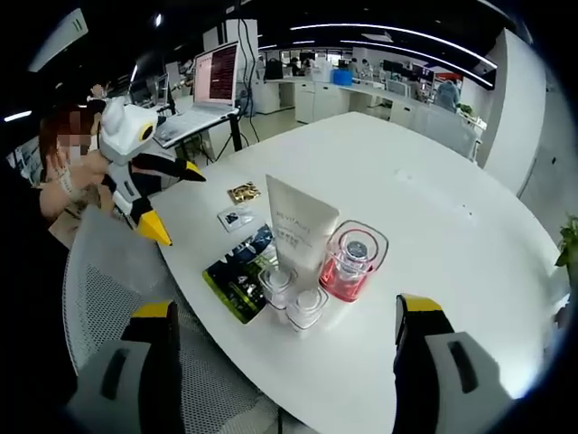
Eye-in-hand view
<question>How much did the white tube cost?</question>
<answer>I can't tell the tube's price from this photo.</answer>
<question>what depth is point x=236, y=254 at
In m, please. Use a full sentence.</question>
<answer>Looking through the camera, point x=236, y=254 is about 0.304 m away.</answer>
<question>For the tall white tube located at x=302, y=226 and the laptop located at x=212, y=81, which is farther from the camera? Use a full sentence.</question>
<answer>As for the tall white tube located at x=302, y=226 and the laptop located at x=212, y=81, the farther away is the laptop.</answer>
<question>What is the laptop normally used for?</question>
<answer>It is normally used for computer work such as writing, coding or browsing.</answer>
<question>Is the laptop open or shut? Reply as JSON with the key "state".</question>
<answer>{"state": "open"}</answer>
